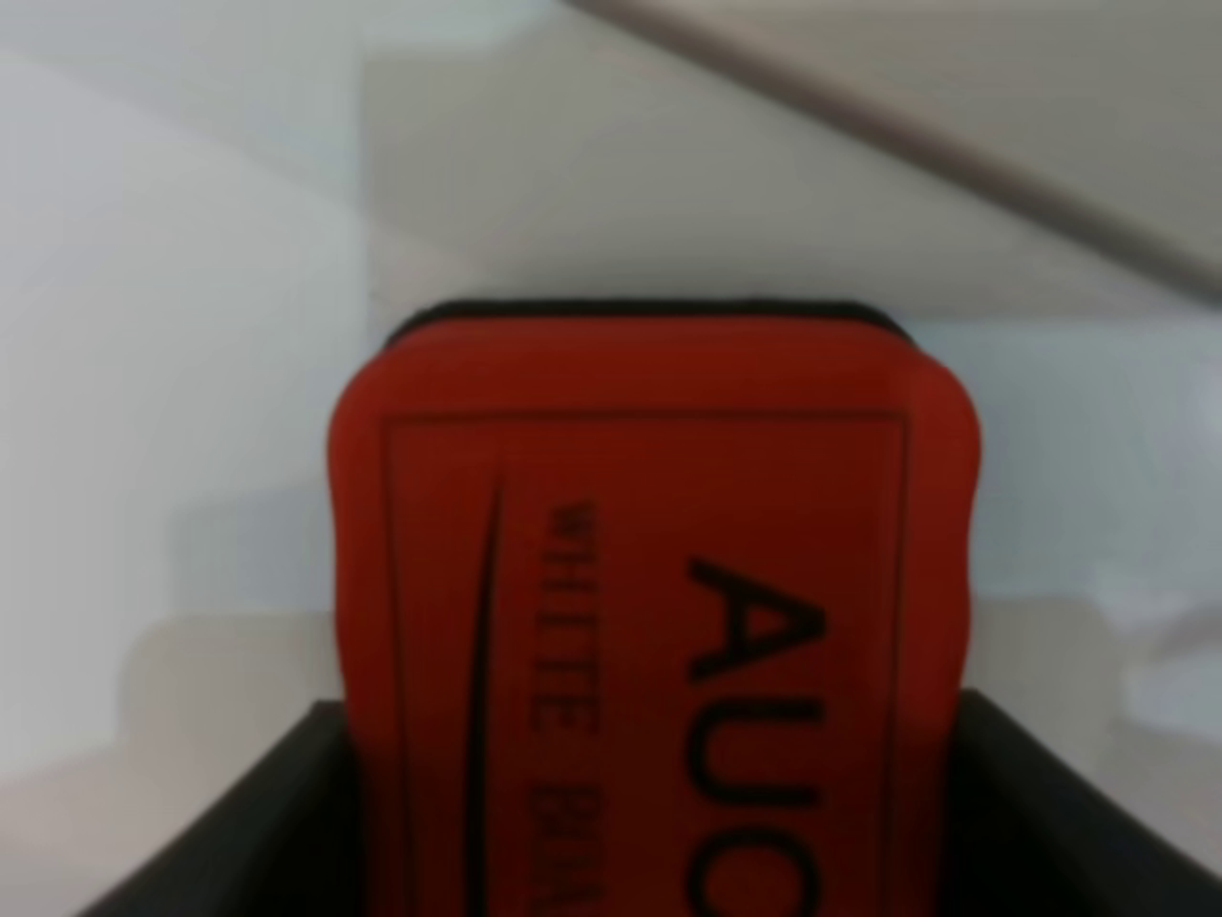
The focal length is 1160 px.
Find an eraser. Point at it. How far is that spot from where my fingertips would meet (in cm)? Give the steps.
Where the fingertips would meet: at (639, 751), depth ≈ 12.0 cm
Eraser: at (650, 612), depth ≈ 10.7 cm
Forward = object depth - fingertip depth = 10.7 - 12.0 = -1.3 cm
Right of the fingertips ≈ 0.1 cm
Down from the fingertips ≈ -1.6 cm
Total distance = sqrt(forward^2 + right^2 + down^2) = sqrt((-1.3)^2 + 0.1^2 + (-1.6)^2) = 2.1 cm
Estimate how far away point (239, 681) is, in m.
0.13
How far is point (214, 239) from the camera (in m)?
0.11
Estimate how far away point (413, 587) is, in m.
0.11
